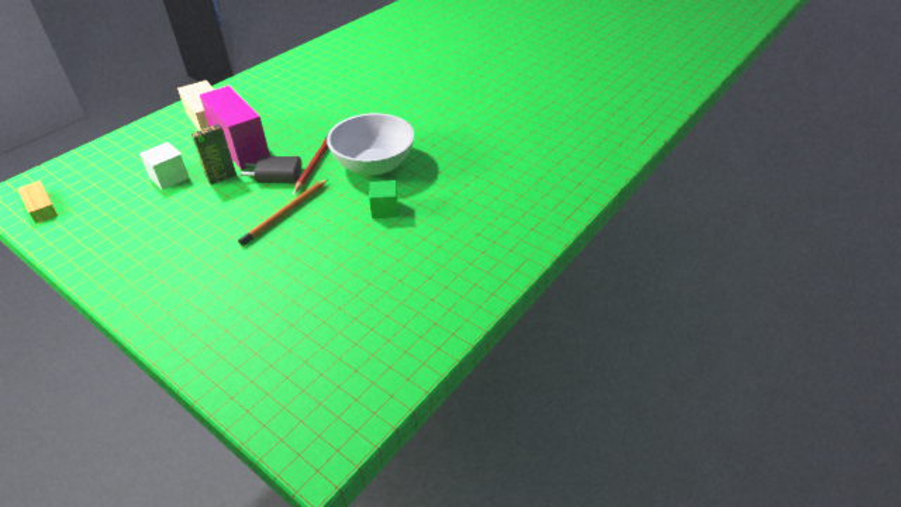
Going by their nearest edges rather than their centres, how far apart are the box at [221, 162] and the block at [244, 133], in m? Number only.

0.008

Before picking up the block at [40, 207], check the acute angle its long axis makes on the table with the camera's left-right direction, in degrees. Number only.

52

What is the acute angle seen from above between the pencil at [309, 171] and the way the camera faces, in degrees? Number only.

12

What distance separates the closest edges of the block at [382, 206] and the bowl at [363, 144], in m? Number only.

0.025

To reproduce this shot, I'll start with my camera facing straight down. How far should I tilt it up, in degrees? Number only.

47

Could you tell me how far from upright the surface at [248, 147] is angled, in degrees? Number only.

0

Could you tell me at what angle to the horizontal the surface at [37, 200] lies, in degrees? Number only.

1

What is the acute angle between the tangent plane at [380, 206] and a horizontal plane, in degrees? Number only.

90

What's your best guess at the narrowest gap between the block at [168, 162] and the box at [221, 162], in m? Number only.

0.023

